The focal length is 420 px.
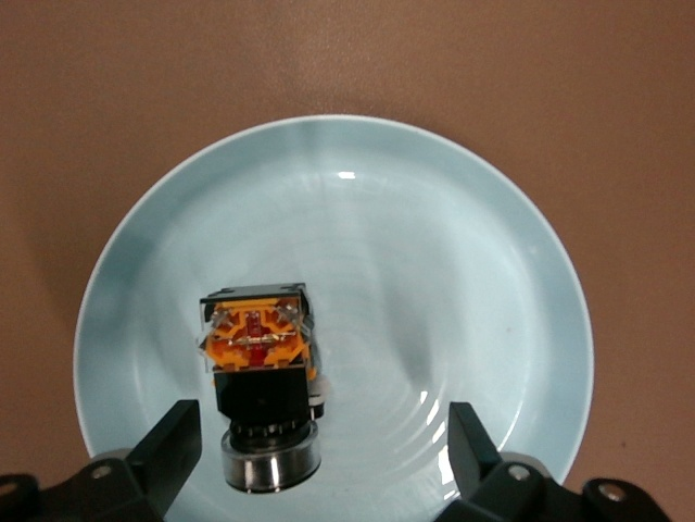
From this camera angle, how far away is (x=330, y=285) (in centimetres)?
16.4

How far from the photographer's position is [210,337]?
13.8cm

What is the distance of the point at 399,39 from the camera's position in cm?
15.6

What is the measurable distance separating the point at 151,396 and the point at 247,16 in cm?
14.8

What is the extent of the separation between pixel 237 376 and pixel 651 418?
171 millimetres

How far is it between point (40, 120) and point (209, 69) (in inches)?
2.59

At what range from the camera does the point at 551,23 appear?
0.514ft

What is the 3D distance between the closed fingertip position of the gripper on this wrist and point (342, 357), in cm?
2.7

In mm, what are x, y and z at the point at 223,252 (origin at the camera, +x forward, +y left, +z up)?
(160, 49, 5)

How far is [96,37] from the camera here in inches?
6.02

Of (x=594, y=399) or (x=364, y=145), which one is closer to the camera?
(x=364, y=145)

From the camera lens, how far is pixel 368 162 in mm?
153

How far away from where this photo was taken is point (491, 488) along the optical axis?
3.84 inches

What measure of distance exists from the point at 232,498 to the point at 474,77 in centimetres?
19.1

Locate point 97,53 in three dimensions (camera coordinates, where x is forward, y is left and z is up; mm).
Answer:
(154, 93, 78)

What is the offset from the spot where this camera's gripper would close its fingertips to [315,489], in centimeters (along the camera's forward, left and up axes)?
(0.8, 0.4, -3.0)

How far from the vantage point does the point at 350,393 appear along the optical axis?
16.9cm

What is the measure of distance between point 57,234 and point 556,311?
19.3cm

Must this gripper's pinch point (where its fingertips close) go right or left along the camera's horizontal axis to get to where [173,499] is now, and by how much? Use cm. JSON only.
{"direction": "left", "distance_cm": 4.5}

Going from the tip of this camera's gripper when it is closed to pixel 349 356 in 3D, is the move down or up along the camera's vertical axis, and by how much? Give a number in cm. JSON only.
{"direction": "up", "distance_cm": 2.6}

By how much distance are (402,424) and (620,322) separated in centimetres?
9.9

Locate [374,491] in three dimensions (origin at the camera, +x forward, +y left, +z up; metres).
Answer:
(0.173, -0.010, -0.093)

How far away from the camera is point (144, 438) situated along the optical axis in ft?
0.40
